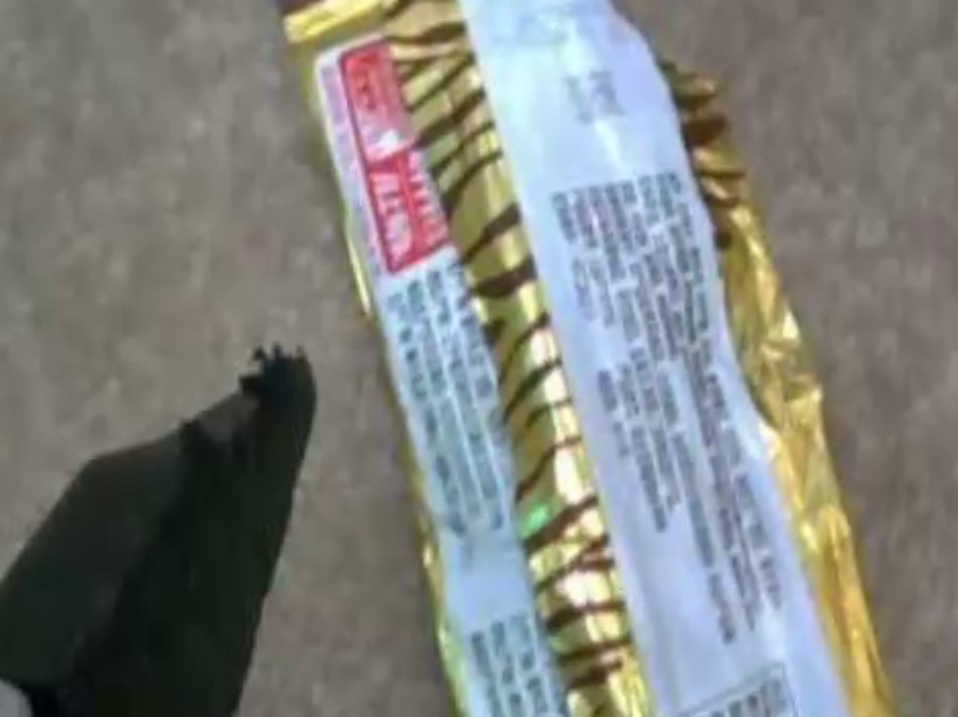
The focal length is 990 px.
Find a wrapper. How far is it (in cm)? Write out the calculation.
Pixel: (658, 648)
Opposite edges: (421, 532), (824, 434)
Apparent size = √((824 − 421)² + (532 − 434)²) = 415 px
True size ≈ 6.9 cm
Distance from the camera = focal length × true size ÷ apparent size = 990 × 6.9 ÷ 415 = 16.5 cm
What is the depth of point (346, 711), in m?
0.153
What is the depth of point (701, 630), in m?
0.154
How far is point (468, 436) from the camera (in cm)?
15.7
